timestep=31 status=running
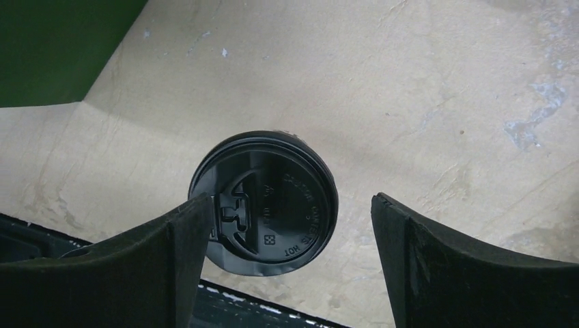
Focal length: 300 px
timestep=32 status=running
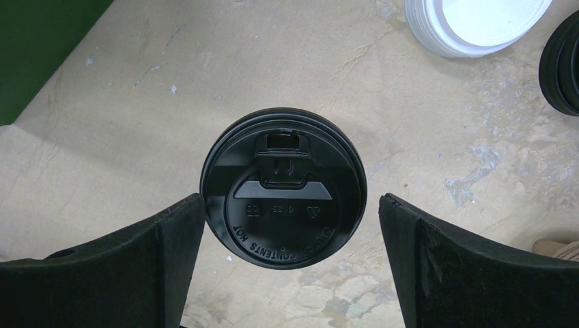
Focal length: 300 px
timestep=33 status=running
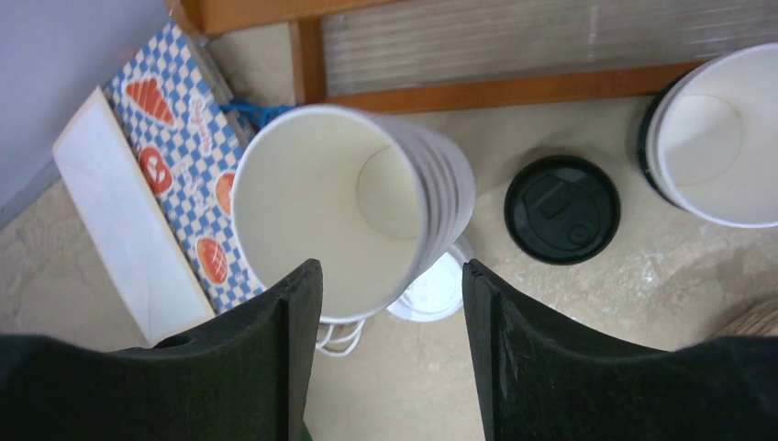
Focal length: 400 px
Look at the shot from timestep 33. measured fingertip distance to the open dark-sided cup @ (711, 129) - 25.8 cm.
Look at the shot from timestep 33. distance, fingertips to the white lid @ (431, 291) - 20.4 cm.
